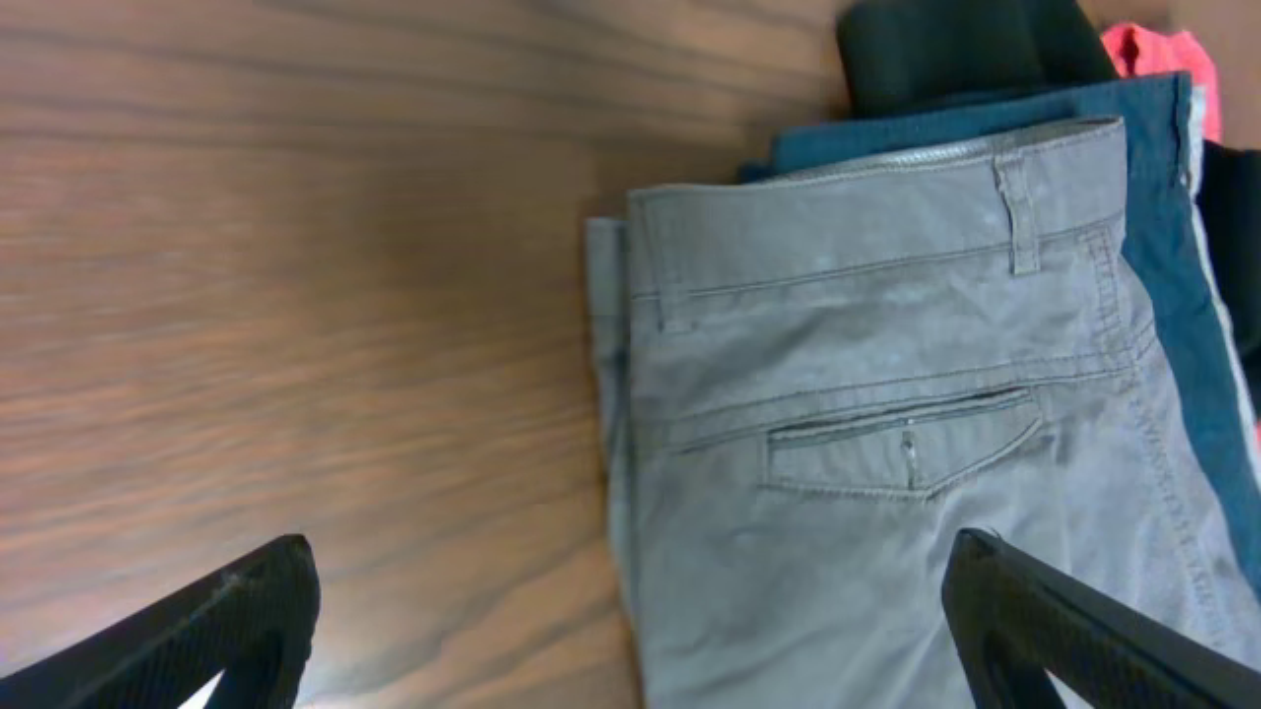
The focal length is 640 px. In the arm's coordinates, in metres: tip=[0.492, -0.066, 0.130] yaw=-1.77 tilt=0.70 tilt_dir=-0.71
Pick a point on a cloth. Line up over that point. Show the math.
Cloth: pixel (895, 381)
Where the gripper would land: (477, 513)
Gap right in the picture ≈ 0.137 m
Gap up in the picture ≈ 0.047 m
Picture right, in the arm's axes = (cos(yaw), sin(yaw)) = (cos(-1.77), sin(-1.77)) = (-0.198, -0.980)
Picture up, in the arm's axes = (-sin(yaw), cos(yaw)) = (0.980, -0.198)
Move = gap right × picture right + gap up × picture up = 0.137 × (-0.198, -0.980) + 0.047 × (0.980, -0.198) = (0.019, -0.144) m
Goal = tip + move = (0.492, -0.066) + (0.019, -0.144) = (0.511, -0.210) m
Length of the move = √(0.019² + (-0.144)²) = 0.145 m
Lined up to begin with (within 0.02 m)? 0.145 ≥ 0.02, so no
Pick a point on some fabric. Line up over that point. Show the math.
Fabric: pixel (1149, 99)
Where the gripper would land: (477, 513)
Gap right in the picture ≈ 0.255 m
Gap up in the picture ≈ 0.167 m
Picture right, in the arm's axes = (cos(yaw), sin(yaw)) = (cos(-1.77), sin(-1.77)) = (-0.198, -0.980)
Picture up, in the arm's axes = (-sin(yaw), cos(yaw)) = (0.980, -0.198)
Move = gap right × picture right + gap up × picture up = 0.255 × (-0.198, -0.980) + 0.167 × (0.980, -0.198) = (0.113, -0.283) m
Goal = tip + move = (0.492, -0.066) + (0.113, -0.283) = (0.605, -0.349) m
Length of the move = √(0.113² + (-0.283)²) = 0.305 m
Lined up to begin with (within 0.02 m)? 0.305 ≥ 0.02, so no
